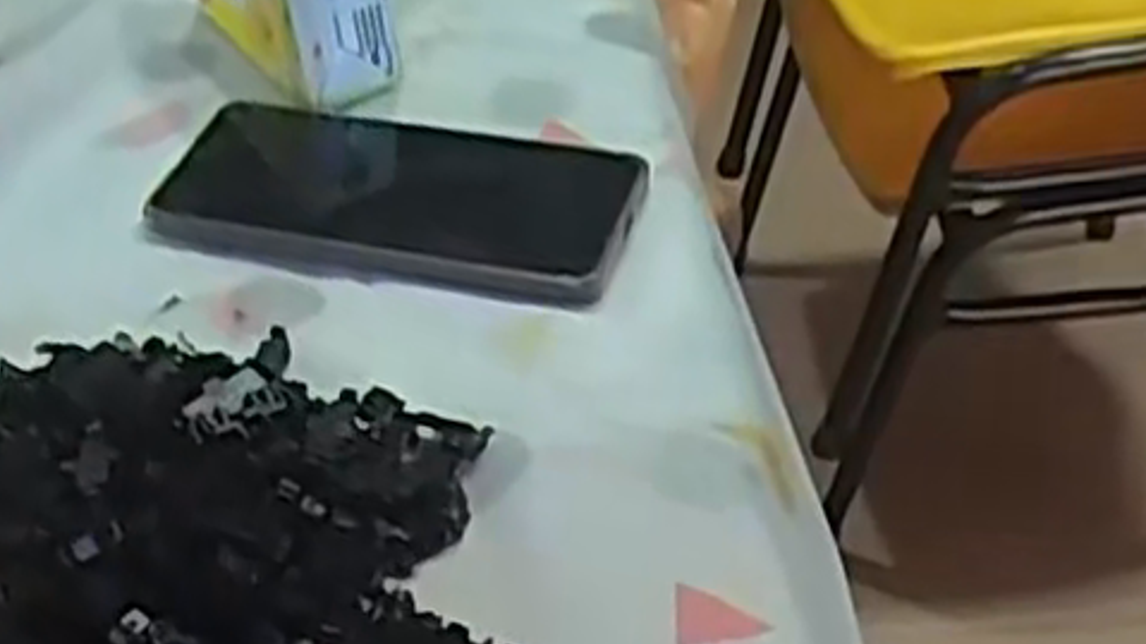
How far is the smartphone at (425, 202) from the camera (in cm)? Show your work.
Edges: (168, 173), (628, 237)
Real span across the line of sight ≈ 16.3 cm
Apparent span = sqrt((628 - 168)^2 + (237 - 173)^2) = 464 px
Focal length ≈ 1560 px
Distance from the camera = focal length * real span / apparent span = 1560 * 16.3 / 464 = 54.8 cm
